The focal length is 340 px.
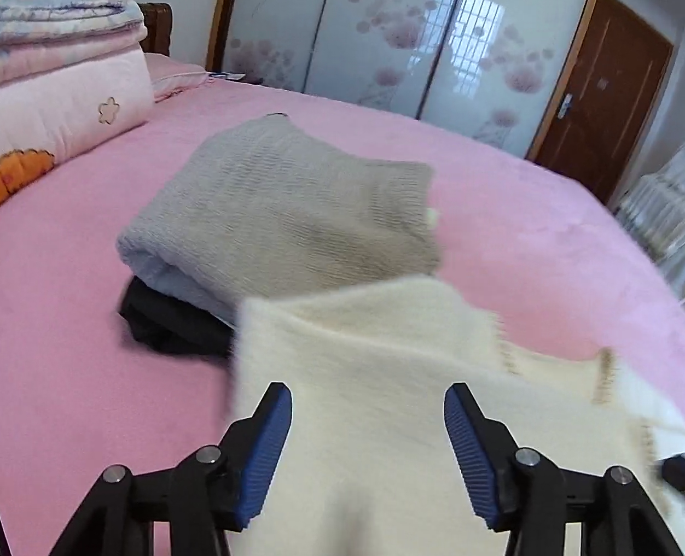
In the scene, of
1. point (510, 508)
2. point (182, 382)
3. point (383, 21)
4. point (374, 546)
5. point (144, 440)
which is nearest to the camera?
point (510, 508)

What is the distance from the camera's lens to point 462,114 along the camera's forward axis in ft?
5.541

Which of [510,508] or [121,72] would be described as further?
[121,72]

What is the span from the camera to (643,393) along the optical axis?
0.263 meters

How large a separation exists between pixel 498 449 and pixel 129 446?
21.9 cm

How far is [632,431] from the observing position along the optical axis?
0.223 metres

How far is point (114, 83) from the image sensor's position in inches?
19.97

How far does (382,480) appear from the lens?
0.172 m

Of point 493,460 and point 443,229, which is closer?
point 493,460

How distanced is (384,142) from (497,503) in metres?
0.853

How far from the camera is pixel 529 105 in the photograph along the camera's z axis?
1541 millimetres

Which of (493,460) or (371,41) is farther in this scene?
(371,41)

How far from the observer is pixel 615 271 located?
1.757 feet

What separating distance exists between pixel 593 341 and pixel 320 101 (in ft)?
3.744

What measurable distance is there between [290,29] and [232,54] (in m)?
0.419

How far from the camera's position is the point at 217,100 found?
3.084 ft

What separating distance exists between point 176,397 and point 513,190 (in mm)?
835

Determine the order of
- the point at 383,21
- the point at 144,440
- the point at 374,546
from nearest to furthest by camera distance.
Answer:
the point at 374,546 → the point at 144,440 → the point at 383,21

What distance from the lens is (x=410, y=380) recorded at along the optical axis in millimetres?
197

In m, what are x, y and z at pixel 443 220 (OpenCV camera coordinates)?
(0.158, -0.093, 0.510)

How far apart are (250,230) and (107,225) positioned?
251mm

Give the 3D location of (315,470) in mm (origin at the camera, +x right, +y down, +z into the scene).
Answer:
(-17, 108, 168)

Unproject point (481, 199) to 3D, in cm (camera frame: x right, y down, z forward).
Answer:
(28.1, -16.4, 63.3)
